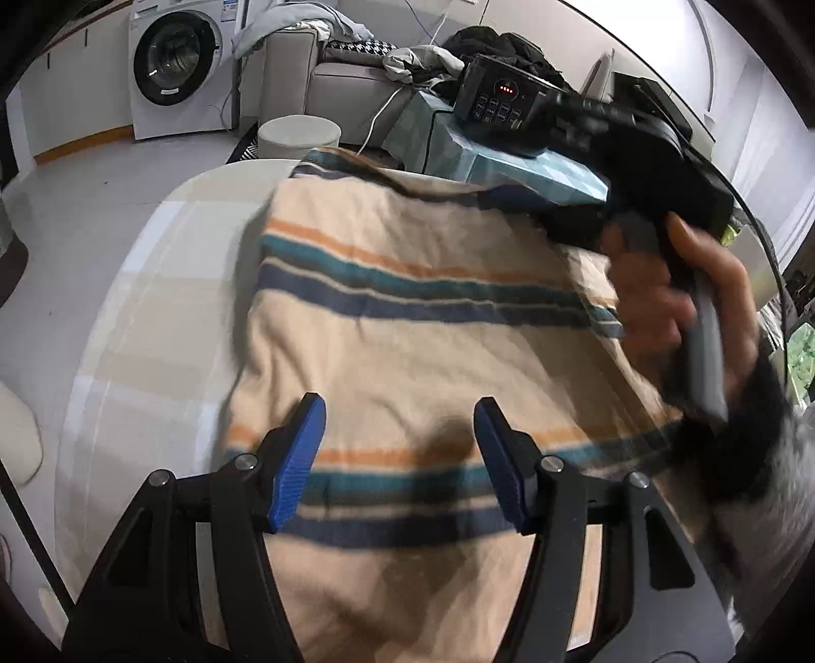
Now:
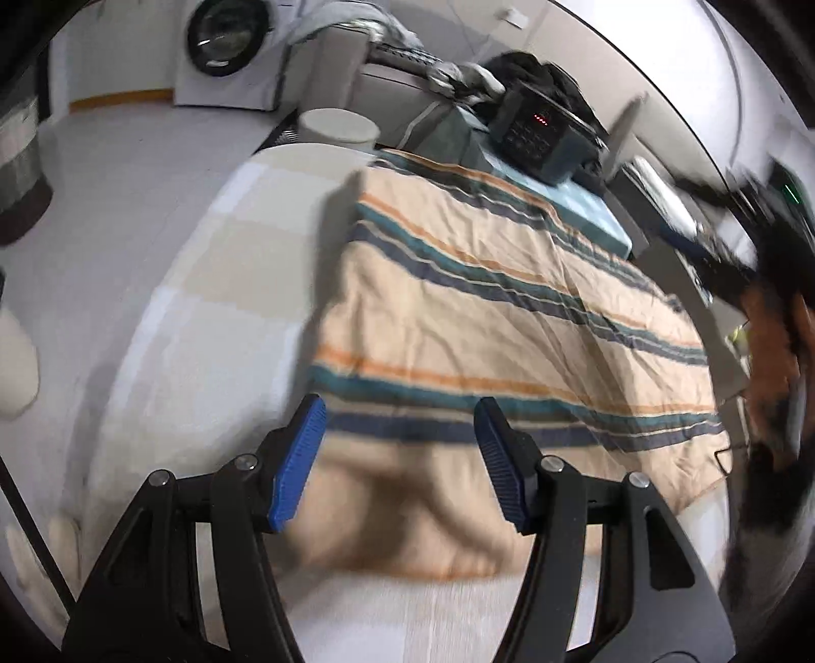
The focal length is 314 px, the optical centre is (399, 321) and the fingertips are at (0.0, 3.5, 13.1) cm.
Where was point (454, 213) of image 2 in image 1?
[400, 216]
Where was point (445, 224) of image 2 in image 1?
[389, 232]
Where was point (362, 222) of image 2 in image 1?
[268, 260]
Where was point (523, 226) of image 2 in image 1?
[492, 215]
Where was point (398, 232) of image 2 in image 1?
[319, 261]
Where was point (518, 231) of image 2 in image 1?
[486, 222]
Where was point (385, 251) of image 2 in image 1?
[300, 294]
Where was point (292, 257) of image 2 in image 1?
[207, 313]
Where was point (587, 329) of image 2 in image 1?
[589, 332]
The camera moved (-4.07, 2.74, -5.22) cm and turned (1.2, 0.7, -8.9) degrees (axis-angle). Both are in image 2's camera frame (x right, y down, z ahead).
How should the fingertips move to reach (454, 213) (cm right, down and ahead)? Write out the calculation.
Same point in image 1: (400, 216)
Lens distortion: small
Without the rotation = (400, 216) rotated by (-1.2, -0.7, 8.9) degrees = (412, 224)
Parallax in x = 412 - 454 = -42 px
Pixels from centre = 412 - 399 = 13 px
Depth = (focal length × move right - pixels from centre × move ahead) / parallax = (314 × (-4.07) - 13 × (-5.22)) / (-42) = (-1277.98 - (-67.86)) / (-42) = -1210.12 / (-42) = 28.8 cm
Right of the camera ≈ 5.3 cm
Down from the camera ≈ -10.5 cm
From the fingertips = (right, down, depth) - fingertips = (5.3, -10.5, 28.8) - (0.0, 3.5, 13.1) = (5.3, -14.0, 15.7) cm
Between the fingers? no
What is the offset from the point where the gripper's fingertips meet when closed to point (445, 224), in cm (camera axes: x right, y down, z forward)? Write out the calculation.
Same point in image 1: (389, 232)
Lens distortion: small
Without the rotation = (389, 232) rotated by (-1.2, -0.7, 8.9) degrees = (399, 238)
Parallax in x = 399 - 445 = -46 px
Pixels from centre = 399 - 399 = 0 px
Depth = (focal length × move right - pixels from centre × move ahead) / parallax = (314 × (-4.07) - 0 × (-5.22)) / (-46) = (-1277.98 - 0) / (-46) = -1277.98 / (-46) = 27.8 cm
Right of the camera ≈ 4.2 cm
Down from the camera ≈ -9.0 cm
From the fingertips = (right, down, depth) - fingertips = (4.2, -9.0, 27.8) - (0.0, 3.5, 13.1) = (4.2, -12.5, 14.7) cm
Between the fingers? no
